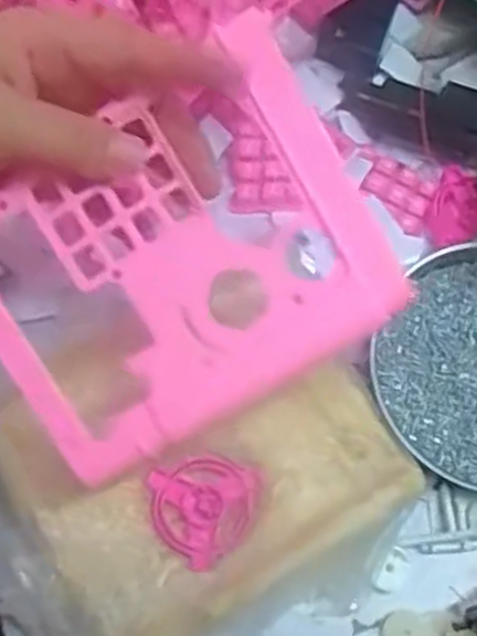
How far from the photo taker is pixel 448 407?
42.0 centimetres

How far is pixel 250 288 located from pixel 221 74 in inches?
3.14

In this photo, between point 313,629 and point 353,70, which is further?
point 353,70

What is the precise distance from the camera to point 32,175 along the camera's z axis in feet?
1.070

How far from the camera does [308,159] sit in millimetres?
312

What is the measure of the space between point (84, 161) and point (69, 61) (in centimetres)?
3.5

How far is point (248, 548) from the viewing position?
1.229ft

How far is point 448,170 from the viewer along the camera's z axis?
469 millimetres

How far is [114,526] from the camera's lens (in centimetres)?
37.5

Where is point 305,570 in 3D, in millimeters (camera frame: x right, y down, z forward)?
(31, 119, 362)

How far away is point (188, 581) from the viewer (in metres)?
0.367

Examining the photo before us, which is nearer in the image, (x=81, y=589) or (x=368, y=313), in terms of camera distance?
(x=368, y=313)

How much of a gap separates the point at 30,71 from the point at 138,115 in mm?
41

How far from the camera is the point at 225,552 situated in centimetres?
37.6

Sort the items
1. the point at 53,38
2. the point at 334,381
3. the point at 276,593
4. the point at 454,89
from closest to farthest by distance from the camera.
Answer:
the point at 53,38 < the point at 276,593 < the point at 334,381 < the point at 454,89

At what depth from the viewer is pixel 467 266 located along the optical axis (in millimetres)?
447

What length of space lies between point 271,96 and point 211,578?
215mm

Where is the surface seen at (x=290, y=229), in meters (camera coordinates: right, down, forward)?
(0.021, -0.034, 0.319)

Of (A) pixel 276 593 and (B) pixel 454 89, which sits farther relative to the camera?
(B) pixel 454 89

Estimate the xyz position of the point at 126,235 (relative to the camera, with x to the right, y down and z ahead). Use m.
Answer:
(-0.045, -0.032, 0.327)

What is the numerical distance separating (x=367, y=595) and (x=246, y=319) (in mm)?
167

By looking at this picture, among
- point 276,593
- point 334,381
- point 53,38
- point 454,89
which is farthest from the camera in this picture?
point 454,89

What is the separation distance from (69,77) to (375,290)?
140mm
